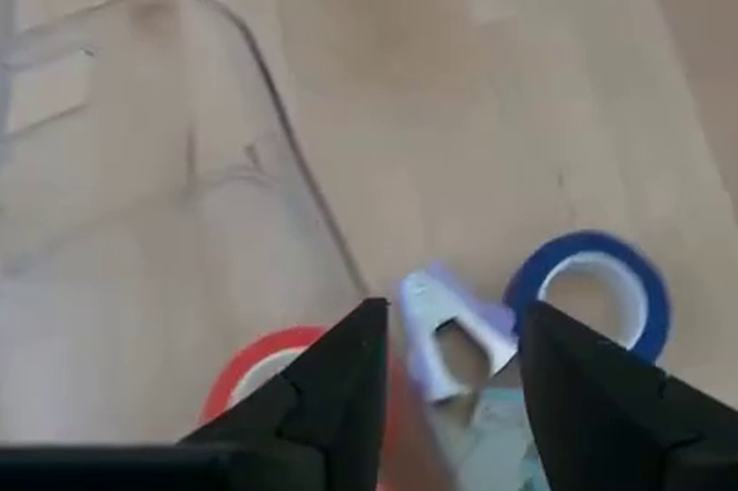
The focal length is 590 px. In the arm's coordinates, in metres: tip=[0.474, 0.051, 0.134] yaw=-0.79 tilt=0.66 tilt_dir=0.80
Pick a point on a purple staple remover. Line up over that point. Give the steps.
Purple staple remover: at (436, 303)
Spot straight below the gripper: (436, 372)
Error right in the picture ≈ 0.001 m
Error up in the picture ≈ 0.028 m
Picture right, in the arm's axes = (cos(yaw), sin(yaw)) = (cos(-0.79), sin(-0.79)) = (0.704, -0.710)
Picture up, in the arm's axes = (-sin(yaw), cos(yaw)) = (0.710, 0.704)
Move = error right * picture right + error up * picture up = 0.001 * (0.704, -0.710) + 0.028 * (0.710, 0.704) = (0.021, 0.019) m
Target = tip + move = (0.474, 0.051) + (0.021, 0.019) = (0.495, 0.070) m
Length of the move = sqrt(0.021^2 + 0.019^2) = 0.028 m
Lined up already (within 0.02 m)? 0.028 >= 0.02, so no
